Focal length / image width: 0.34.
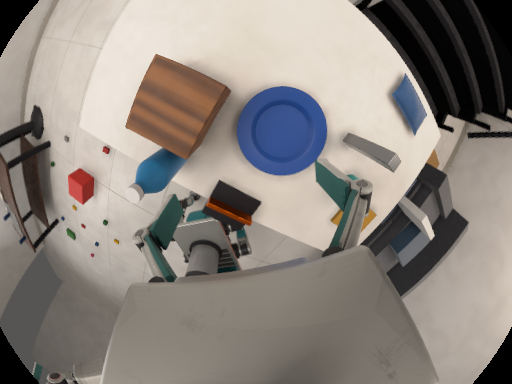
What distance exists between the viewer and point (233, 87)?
0.41 m

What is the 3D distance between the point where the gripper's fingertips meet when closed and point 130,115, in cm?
34.1

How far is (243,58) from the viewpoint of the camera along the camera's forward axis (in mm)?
370

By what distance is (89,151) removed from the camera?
3.569ft

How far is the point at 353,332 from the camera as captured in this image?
27mm

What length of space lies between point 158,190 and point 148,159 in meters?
0.07

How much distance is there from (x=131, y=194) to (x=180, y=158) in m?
0.18

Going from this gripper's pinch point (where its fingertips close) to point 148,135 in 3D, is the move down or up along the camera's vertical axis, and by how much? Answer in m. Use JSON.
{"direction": "up", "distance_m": 0.120}

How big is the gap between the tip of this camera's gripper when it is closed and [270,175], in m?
0.38

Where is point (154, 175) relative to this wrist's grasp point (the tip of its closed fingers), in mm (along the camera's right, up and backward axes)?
(-191, 28, -134)

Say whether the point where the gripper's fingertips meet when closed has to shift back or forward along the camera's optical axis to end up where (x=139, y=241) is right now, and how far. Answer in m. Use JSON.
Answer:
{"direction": "back", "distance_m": 0.063}

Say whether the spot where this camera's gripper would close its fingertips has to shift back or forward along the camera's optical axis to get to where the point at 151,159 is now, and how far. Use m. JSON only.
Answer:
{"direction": "forward", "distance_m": 0.145}

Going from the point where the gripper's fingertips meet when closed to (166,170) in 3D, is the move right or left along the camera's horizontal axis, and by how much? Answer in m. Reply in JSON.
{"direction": "left", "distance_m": 0.179}

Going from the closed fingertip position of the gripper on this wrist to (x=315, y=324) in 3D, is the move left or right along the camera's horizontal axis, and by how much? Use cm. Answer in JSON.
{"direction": "right", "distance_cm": 2.5}

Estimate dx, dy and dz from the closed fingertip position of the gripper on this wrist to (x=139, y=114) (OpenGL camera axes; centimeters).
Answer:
(-24.5, 16.5, -12.5)

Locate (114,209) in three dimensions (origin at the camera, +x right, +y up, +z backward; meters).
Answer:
(-1.492, -0.184, -1.409)

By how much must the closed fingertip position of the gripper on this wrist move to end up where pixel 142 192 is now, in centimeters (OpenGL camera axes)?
(-19.6, -0.6, -9.9)

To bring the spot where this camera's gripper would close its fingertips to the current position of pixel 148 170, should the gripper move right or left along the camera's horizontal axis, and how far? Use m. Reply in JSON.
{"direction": "left", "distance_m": 0.203}

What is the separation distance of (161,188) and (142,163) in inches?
2.70

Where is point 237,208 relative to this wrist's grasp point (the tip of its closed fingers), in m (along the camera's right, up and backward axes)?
(-0.051, -0.061, -0.410)
